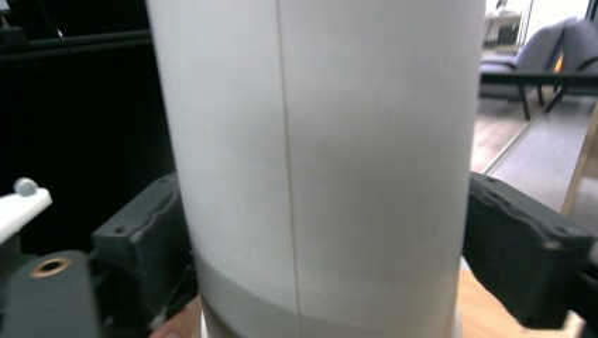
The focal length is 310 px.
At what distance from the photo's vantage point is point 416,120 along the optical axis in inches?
1.81

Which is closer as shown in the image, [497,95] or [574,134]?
[574,134]

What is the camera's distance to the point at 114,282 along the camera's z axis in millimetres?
61

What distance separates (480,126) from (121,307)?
321.7cm

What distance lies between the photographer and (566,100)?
10.180 ft

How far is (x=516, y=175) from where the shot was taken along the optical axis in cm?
193.7

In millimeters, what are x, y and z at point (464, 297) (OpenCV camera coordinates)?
(229, 178, 418)

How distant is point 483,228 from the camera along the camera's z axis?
0.076 meters

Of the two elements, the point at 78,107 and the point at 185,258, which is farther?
the point at 78,107

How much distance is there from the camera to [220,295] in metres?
0.064

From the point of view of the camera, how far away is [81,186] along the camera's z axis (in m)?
0.901

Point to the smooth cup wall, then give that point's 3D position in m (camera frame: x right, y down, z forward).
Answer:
(318, 141), at (0.003, -0.004, 0.045)

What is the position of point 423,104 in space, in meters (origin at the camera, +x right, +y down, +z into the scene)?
(0.019, -0.010, 0.046)

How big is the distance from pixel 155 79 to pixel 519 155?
237.8cm

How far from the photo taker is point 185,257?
0.267 feet

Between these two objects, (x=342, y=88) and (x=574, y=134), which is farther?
(x=574, y=134)

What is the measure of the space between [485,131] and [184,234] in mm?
3046
